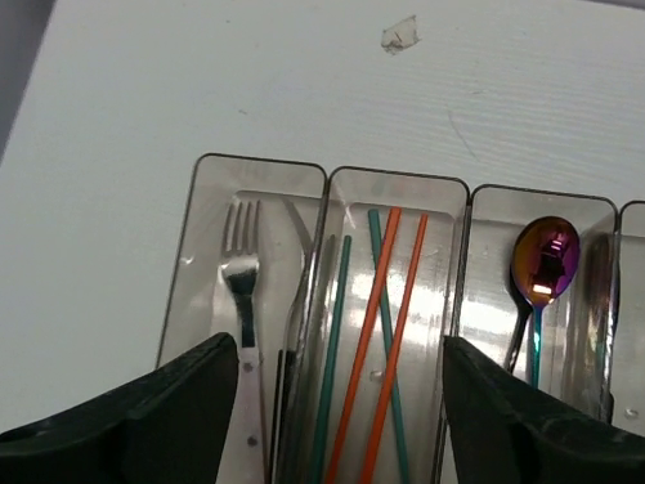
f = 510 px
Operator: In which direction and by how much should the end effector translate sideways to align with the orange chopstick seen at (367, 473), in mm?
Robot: right: 12 mm
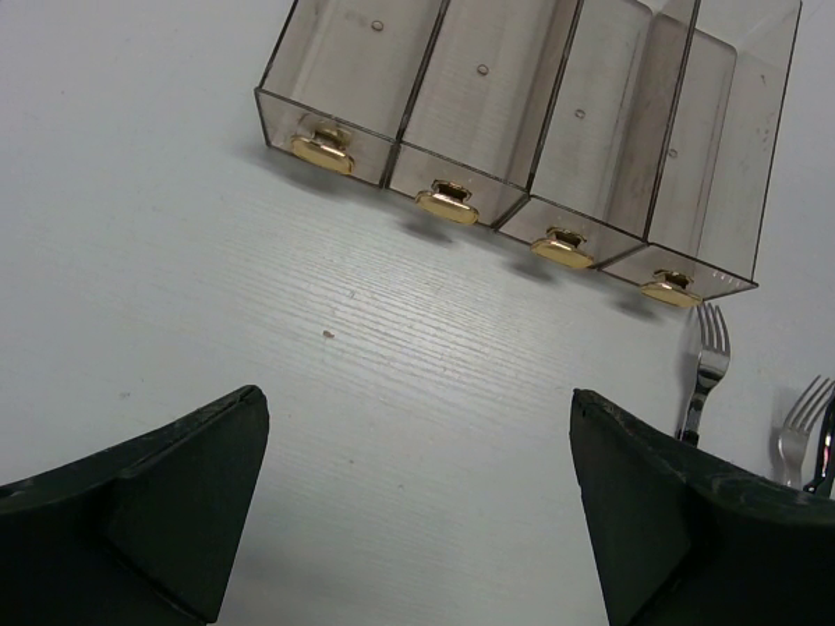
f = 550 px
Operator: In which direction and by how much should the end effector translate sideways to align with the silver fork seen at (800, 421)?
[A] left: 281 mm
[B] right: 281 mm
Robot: B
